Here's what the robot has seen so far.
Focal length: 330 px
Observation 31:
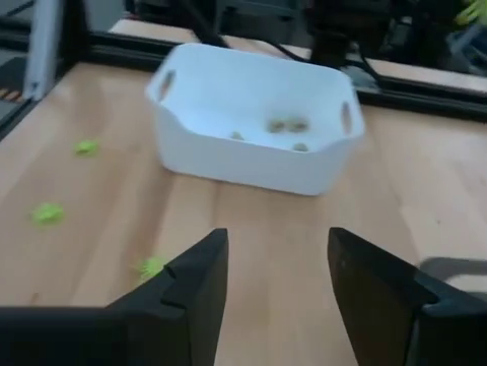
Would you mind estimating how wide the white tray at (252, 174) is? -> 7.3 inches
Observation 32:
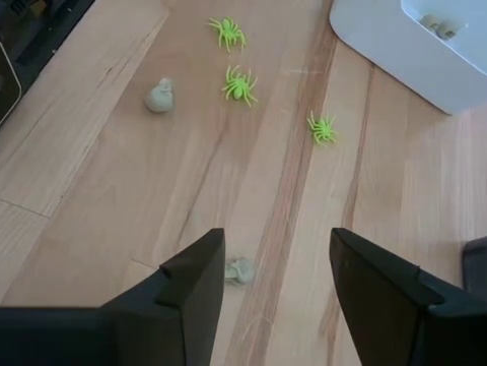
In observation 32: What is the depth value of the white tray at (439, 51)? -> 11.4 inches
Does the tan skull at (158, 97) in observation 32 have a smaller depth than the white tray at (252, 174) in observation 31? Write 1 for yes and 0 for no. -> 1
